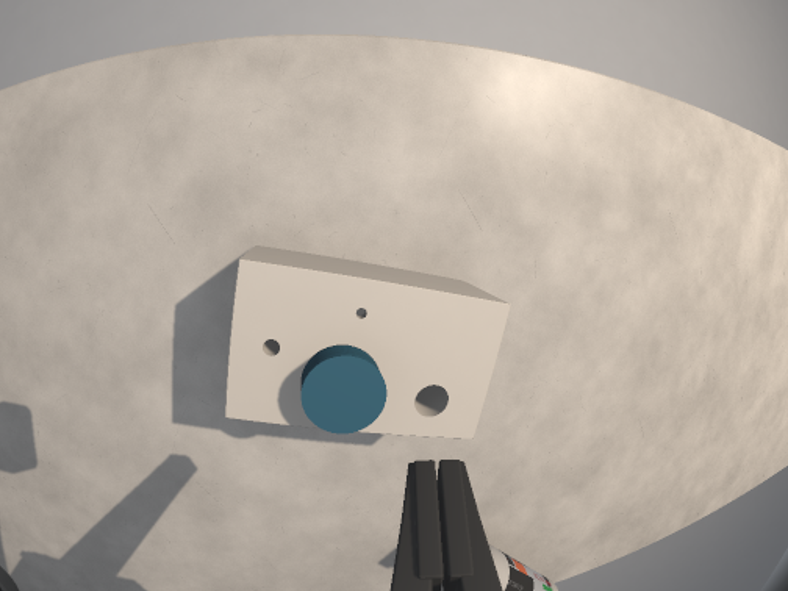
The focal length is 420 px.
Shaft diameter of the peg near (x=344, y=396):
39 millimeters
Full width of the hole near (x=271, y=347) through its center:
8 millimeters
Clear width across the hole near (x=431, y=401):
18 millimeters
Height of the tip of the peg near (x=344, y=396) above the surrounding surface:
15 millimeters
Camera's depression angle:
73 degrees
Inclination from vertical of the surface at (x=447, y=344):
90 degrees
